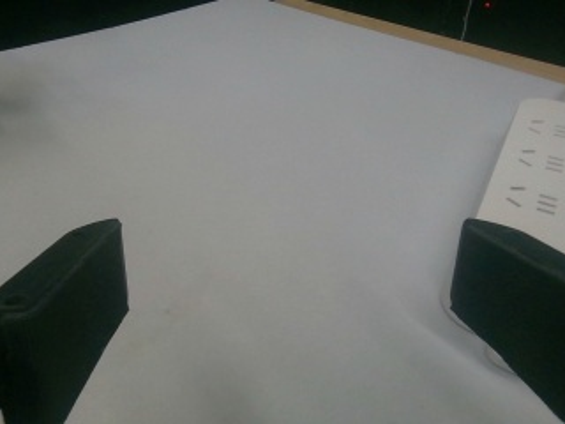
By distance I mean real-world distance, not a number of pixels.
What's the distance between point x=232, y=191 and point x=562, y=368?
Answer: 0.212 m
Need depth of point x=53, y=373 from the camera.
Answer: 0.060 m
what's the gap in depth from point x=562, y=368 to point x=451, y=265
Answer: 0.144 m
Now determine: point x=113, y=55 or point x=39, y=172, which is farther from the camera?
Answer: Point x=113, y=55
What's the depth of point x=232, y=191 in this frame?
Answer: 0.262 m
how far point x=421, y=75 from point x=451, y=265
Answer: 0.256 m
